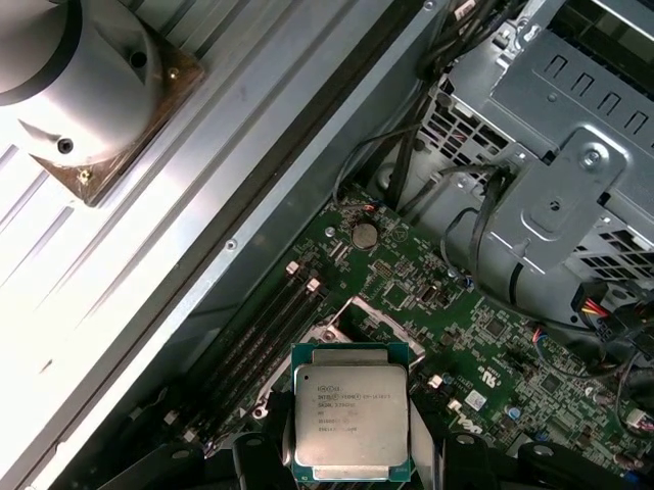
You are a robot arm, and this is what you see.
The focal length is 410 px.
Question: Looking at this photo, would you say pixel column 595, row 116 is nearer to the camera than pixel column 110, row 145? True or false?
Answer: true

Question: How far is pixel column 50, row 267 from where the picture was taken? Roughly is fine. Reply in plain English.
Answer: Somewhere near 35 cm.

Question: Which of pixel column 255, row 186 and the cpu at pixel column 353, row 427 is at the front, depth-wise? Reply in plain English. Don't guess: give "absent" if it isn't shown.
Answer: It looks like the cpu at pixel column 353, row 427 is nearer.

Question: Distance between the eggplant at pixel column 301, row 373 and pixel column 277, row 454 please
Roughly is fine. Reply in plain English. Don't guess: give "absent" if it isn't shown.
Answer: absent

